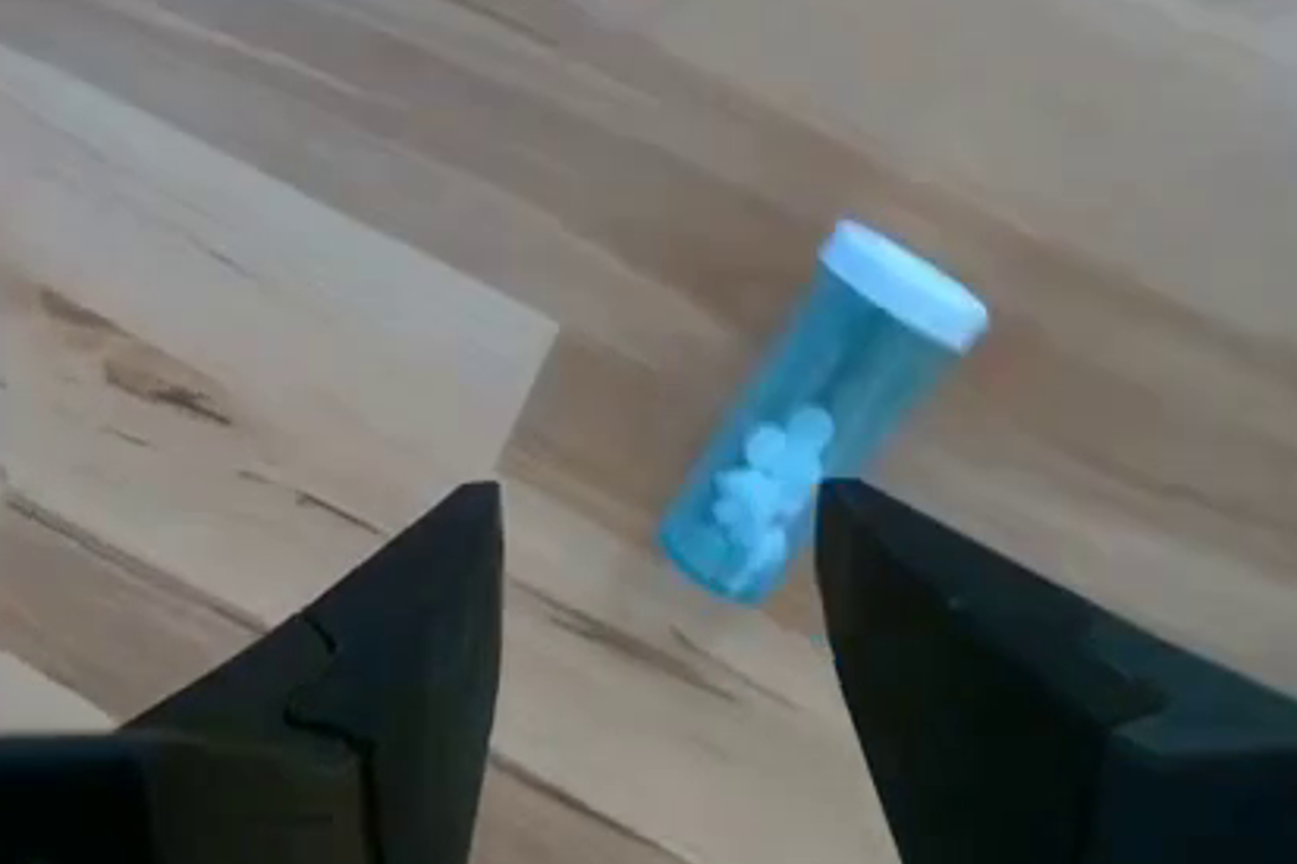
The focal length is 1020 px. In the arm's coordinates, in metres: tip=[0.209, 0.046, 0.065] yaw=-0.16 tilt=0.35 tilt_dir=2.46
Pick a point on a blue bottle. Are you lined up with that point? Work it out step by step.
Blue bottle: at (811, 419)
Going straight down, the gripper lands at: (765, 376)
Error right in the image ≈ 0.008 m
Error up in the image ≈ -0.007 m
Image right, in the arm's axes = (cos(yaw), sin(yaw)) = (cos(-0.16), sin(-0.16)) = (0.987, -0.159)
Image up, in the arm's axes = (-sin(yaw), cos(yaw)) = (0.159, 0.987)
Move = error right · image right + error up · image up = 0.008 · (0.987, -0.159) + (-0.007) · (0.159, 0.987) = (0.007, -0.008) m
Goal = tip + move = (0.209, 0.046) + (0.007, -0.008) = (0.216, 0.038) m
Length of the move = √(0.007² + (-0.008)²) = 0.011 m
Lined up (within 0.02 m)? 0.011 < 0.02, so yes
